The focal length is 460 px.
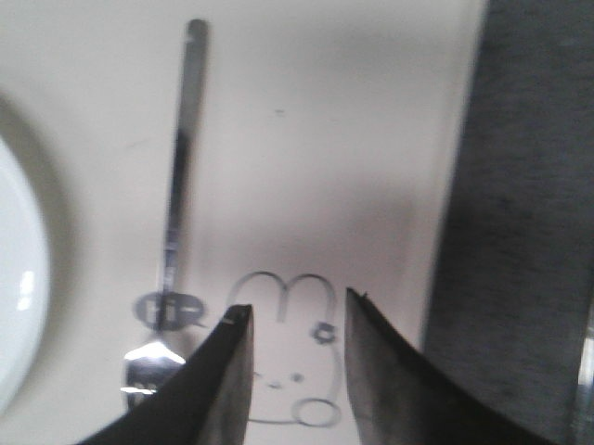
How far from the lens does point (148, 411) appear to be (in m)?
0.070

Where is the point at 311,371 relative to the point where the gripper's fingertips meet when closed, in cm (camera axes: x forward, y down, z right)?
(9.4, 4.1, 0.5)

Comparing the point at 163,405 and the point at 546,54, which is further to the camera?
the point at 546,54

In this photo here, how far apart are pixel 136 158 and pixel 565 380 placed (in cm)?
22.3

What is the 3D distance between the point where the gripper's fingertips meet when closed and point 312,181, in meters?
0.100

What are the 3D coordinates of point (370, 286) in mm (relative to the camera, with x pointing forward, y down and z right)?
(209, 34, 35)

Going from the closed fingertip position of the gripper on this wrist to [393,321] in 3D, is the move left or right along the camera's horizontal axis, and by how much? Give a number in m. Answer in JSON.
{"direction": "right", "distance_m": 0.043}

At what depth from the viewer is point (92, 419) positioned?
0.207m

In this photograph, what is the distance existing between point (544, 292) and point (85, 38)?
0.234m

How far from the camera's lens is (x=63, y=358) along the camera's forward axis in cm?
20.4

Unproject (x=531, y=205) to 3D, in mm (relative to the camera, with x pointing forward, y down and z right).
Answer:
(211, -3, 109)

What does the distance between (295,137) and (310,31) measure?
46mm

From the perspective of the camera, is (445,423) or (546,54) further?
(546,54)

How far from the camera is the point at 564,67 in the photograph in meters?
0.208

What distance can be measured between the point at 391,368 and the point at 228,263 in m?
0.133

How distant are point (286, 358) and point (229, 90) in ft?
0.405

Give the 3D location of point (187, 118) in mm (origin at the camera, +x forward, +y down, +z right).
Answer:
(201, -41, -47)

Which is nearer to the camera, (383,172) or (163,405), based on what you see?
(163,405)

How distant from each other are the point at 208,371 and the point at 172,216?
130 mm

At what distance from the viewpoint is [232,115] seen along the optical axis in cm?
20.2

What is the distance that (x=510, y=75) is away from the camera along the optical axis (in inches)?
8.14

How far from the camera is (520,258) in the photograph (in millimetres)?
212

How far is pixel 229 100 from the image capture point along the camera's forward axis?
0.201m

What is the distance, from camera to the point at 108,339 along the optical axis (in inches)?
8.07

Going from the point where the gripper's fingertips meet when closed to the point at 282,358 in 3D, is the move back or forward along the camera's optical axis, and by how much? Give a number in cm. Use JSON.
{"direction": "forward", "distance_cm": 9.3}
